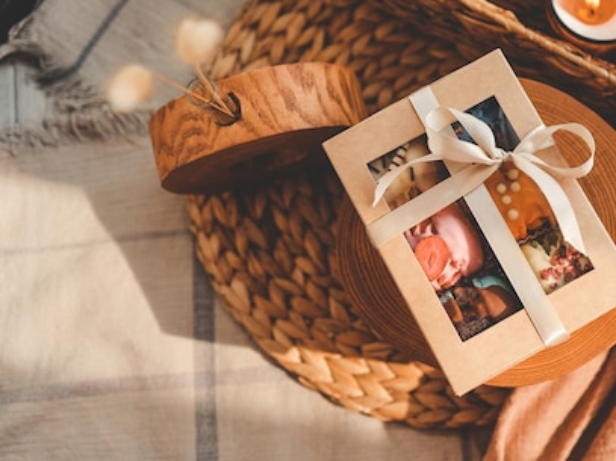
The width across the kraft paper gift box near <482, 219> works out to 156 millimeters.
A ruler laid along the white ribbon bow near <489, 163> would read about 139 millimeters.
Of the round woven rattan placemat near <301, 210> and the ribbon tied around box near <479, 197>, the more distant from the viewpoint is the round woven rattan placemat.
